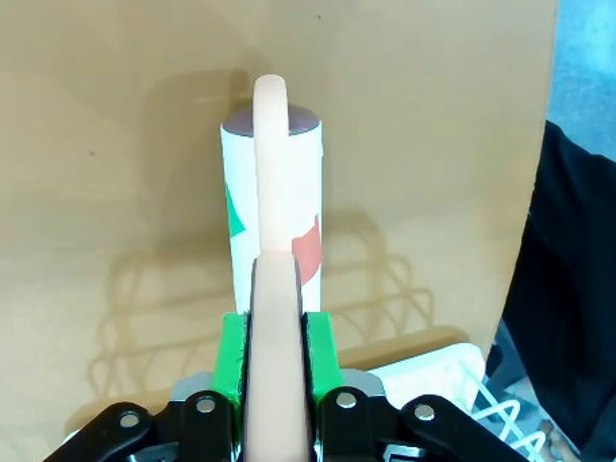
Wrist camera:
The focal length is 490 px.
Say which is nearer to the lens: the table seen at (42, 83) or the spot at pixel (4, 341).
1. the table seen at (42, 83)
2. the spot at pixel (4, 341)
1

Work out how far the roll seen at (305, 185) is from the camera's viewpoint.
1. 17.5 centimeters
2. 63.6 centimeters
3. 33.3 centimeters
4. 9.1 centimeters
1

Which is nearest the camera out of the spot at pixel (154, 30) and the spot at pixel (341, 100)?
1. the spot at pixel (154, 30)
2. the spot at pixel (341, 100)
1

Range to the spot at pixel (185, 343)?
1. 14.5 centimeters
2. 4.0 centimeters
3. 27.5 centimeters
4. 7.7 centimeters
3

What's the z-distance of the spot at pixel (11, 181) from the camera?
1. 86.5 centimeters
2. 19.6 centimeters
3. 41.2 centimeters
2

